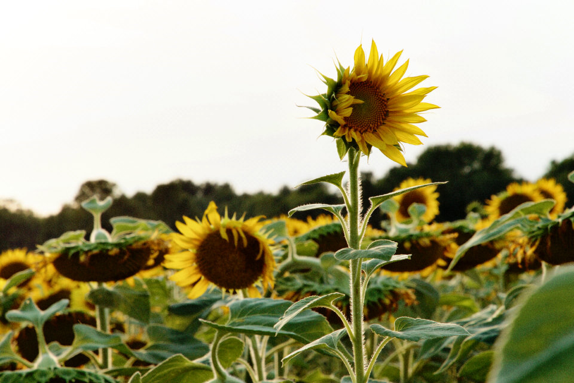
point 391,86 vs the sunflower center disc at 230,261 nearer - point 391,86
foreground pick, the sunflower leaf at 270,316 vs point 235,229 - the sunflower leaf at 270,316
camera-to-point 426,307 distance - 1.6 m
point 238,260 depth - 1.3 m
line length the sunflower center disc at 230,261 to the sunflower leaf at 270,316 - 0.2 m
